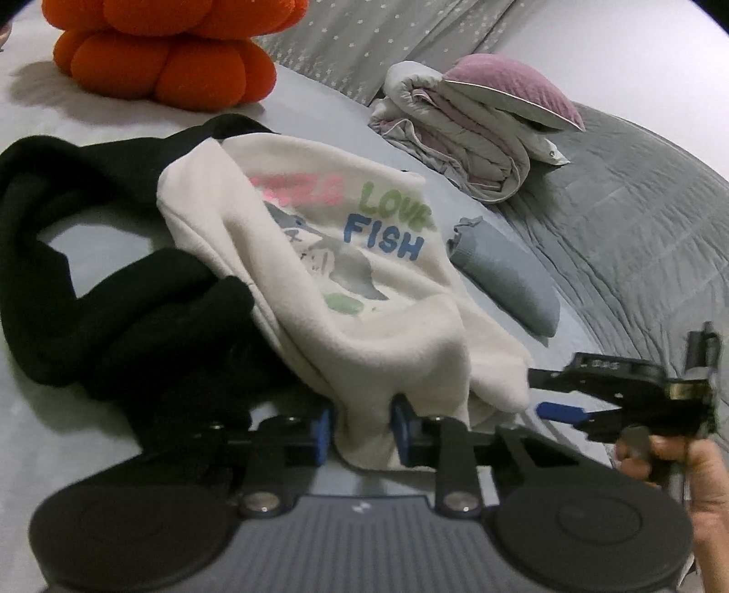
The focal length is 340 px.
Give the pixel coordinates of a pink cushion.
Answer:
(510,87)

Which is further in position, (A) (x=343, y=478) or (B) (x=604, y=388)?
(B) (x=604, y=388)

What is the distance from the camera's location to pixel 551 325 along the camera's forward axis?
43.2cm

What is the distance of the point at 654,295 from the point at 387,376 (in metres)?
0.798

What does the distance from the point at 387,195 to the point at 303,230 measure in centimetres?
8.7

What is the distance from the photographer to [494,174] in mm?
926

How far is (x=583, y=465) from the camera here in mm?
67

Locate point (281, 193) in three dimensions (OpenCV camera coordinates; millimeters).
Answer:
(-64, -103, 252)

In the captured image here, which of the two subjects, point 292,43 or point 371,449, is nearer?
point 371,449

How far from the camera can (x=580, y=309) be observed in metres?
0.693

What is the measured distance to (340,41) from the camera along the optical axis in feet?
5.405

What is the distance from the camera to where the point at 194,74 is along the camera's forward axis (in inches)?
11.15

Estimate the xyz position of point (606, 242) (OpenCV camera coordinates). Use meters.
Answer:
(0.656, -0.216, 0.723)

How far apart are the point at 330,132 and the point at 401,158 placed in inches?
9.68

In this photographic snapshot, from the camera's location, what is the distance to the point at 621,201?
0.720 metres

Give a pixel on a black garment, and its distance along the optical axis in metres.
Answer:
[136,310], 0.103 metres

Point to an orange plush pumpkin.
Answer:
(172, 49)

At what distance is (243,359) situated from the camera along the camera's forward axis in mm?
140

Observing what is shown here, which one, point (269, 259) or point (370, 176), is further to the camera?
point (370, 176)

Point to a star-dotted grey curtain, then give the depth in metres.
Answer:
[387,40], 1.664 metres

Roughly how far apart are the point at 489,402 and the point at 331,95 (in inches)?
45.99

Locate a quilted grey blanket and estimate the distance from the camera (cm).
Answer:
[637, 219], 66.4 cm
